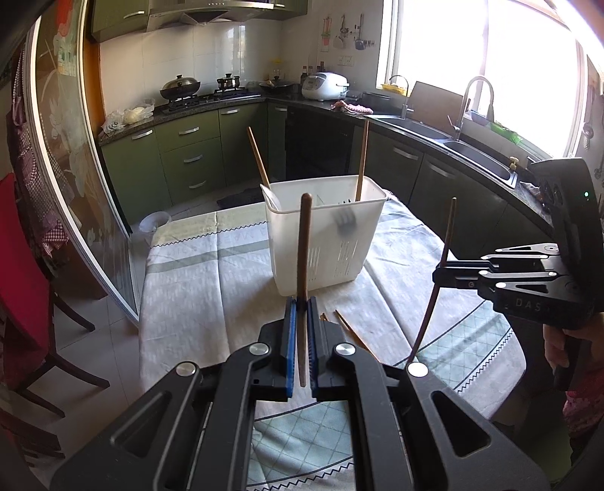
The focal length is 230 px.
Prompt: How far does the camera sit from the white slotted utensil basket at (325, 242)?
Response: 28.0 centimetres.

Prompt: How far is the table at (196, 287) from where the picture was taken?
Response: 34.4 centimetres.

Prompt: Depth estimate for the spot at (410, 187), please.
Response: 92.7 centimetres.

Prompt: What's the straight distance from the spot at (192, 192) over to the table at (196, 287)?
Response: 154.6 centimetres.

Prompt: Depth reading at the spot at (290, 424)?
Response: 20.9 centimetres.

Prompt: What's the camera depth reading for the spot at (244, 215)?
Response: 48.7 centimetres.

Prompt: From this vantage point, how far off is the brown chopstick at (303, 246)?
Response: 11.7 centimetres.

